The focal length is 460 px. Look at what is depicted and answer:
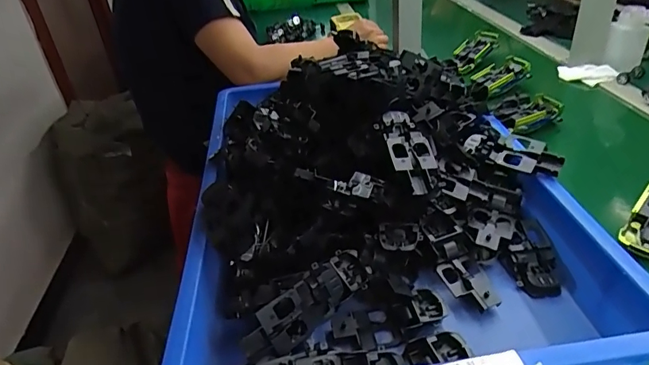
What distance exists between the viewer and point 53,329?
1618 millimetres

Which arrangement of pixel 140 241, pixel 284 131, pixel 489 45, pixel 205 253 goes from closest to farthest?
1. pixel 205 253
2. pixel 284 131
3. pixel 489 45
4. pixel 140 241

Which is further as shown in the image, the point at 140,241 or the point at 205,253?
the point at 140,241

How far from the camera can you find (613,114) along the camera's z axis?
89.0 centimetres

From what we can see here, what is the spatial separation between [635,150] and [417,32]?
0.491 meters

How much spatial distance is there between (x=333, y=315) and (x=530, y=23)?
1.000m

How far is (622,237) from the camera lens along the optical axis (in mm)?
495

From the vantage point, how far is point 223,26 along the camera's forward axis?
2.901ft

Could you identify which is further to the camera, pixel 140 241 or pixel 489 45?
pixel 140 241

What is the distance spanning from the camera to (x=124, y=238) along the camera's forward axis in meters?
1.523

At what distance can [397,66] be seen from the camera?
51.4 centimetres

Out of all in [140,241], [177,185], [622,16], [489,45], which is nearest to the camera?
[622,16]

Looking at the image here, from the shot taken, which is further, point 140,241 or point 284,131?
point 140,241

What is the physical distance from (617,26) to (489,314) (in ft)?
2.291

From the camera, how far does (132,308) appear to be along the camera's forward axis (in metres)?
1.598

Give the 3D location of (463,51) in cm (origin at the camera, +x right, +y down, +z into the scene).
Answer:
(29.1, -27.5, 96.0)

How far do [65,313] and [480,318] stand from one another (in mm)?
1623

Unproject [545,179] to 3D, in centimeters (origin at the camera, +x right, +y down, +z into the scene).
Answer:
(22.3, -0.3, 46.2)

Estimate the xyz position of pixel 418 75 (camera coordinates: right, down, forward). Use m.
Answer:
(0.114, -0.130, 0.557)

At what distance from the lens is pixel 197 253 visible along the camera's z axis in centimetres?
41.1

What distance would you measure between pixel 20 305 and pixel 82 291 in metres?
0.181

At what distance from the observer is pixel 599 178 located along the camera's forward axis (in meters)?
0.923

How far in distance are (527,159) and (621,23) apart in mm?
557
